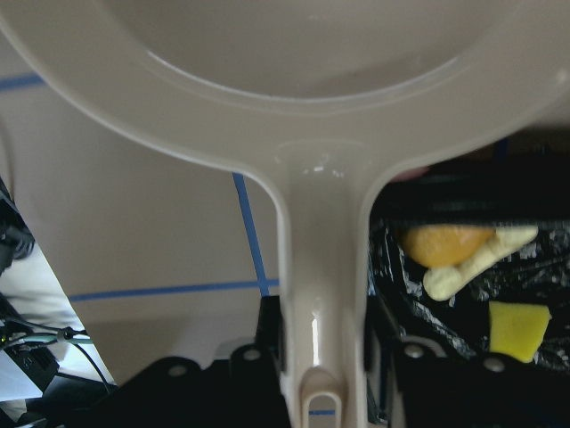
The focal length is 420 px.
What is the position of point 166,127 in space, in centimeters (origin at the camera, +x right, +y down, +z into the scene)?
(-4.9, -3.3, 16.2)

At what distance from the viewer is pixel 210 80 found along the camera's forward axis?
0.606 ft

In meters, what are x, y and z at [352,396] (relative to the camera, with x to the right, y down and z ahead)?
(0.021, 0.065, 0.148)

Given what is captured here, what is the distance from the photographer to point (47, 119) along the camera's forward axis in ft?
1.248

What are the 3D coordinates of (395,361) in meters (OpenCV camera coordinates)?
(0.027, 0.039, 0.108)

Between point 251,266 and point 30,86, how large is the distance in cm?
26.7

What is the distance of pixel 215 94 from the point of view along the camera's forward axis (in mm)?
184

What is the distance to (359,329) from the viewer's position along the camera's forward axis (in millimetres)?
149

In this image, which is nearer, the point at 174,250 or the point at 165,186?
the point at 165,186

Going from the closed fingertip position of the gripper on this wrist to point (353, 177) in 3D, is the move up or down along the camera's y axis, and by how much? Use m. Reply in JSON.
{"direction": "up", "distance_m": 0.052}

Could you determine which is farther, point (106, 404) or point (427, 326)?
point (427, 326)

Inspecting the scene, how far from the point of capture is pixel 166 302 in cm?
49.1

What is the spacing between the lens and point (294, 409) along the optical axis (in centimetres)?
15.2

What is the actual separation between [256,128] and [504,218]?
0.227 m

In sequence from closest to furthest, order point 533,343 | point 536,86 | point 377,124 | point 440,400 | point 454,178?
point 440,400, point 536,86, point 377,124, point 454,178, point 533,343

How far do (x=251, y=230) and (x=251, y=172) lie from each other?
10.87 inches

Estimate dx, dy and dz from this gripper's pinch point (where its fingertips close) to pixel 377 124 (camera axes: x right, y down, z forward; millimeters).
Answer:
(24, -75, 13)

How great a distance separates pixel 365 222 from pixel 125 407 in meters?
0.096

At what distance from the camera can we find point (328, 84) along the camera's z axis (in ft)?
0.608

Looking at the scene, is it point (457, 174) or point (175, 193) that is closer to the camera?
point (457, 174)

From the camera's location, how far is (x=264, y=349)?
112mm

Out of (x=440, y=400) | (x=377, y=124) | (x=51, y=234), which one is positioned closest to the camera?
(x=440, y=400)

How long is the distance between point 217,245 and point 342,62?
29.8 centimetres

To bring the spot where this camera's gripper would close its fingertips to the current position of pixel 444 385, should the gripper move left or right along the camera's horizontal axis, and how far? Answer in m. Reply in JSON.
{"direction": "right", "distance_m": 0.021}

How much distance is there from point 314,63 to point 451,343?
1.106ft

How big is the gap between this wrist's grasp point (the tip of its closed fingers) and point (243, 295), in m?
0.330

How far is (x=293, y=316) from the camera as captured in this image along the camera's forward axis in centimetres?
15.3
